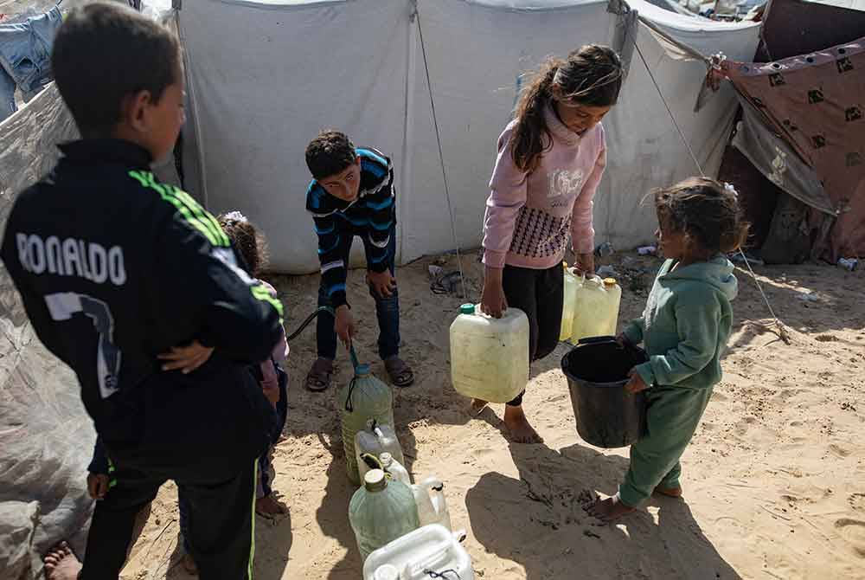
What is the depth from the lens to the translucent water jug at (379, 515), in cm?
205.5
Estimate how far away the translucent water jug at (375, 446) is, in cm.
250.8
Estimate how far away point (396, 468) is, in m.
2.232
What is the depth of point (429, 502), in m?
2.253
